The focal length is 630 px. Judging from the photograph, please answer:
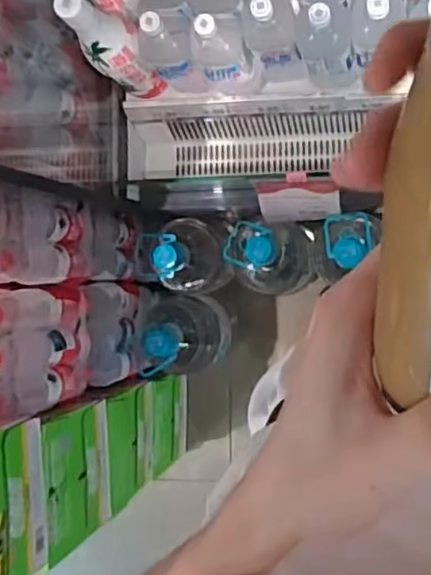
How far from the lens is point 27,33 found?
3.096 ft

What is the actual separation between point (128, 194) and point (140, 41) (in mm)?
300

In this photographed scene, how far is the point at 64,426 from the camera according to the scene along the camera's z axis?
0.978 metres

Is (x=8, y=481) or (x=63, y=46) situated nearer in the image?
(x=8, y=481)

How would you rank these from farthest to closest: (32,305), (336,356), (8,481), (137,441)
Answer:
(137,441)
(32,305)
(8,481)
(336,356)

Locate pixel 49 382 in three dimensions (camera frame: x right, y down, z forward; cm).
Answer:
(-24.1, 13.7, 99.4)

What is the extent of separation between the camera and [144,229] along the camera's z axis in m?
1.309

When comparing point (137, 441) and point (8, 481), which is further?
point (137, 441)

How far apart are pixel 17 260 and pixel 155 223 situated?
0.421 metres

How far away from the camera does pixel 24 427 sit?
0.877m

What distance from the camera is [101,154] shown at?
3.735 ft

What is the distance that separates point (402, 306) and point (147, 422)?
44.66 inches

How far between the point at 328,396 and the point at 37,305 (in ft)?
2.631

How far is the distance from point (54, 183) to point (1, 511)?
1.444 feet

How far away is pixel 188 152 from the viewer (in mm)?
1186

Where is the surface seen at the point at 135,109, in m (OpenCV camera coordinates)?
(-0.139, -0.319, 1.129)

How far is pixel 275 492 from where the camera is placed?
241mm

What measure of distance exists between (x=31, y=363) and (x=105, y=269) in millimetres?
248

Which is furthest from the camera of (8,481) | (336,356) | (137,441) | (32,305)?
(137,441)

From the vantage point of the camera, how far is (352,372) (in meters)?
0.216

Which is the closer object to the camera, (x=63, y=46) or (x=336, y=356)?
(x=336, y=356)

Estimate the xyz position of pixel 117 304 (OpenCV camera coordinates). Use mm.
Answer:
(-174, 28, 1192)

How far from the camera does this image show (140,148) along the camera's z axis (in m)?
1.191
